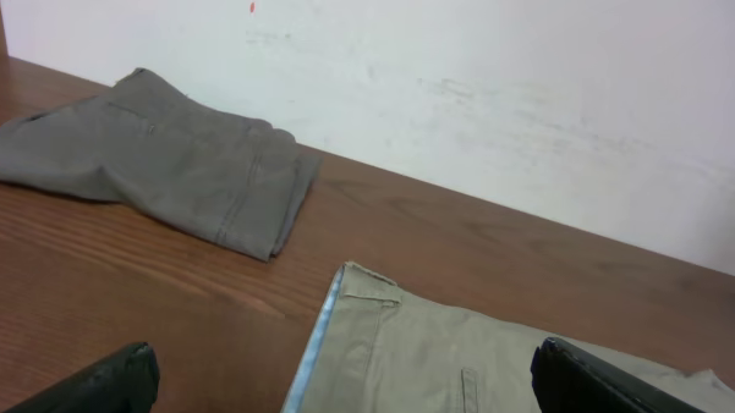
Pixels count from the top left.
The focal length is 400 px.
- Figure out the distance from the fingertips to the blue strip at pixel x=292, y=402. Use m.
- 0.189 m.
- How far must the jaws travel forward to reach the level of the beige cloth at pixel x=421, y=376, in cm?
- About 13.7 cm along the axis.
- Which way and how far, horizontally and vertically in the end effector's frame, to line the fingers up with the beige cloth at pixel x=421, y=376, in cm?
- Move 5.4 cm right and 15.6 cm down.
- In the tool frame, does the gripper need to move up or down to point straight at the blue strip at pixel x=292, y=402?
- You'd move down.
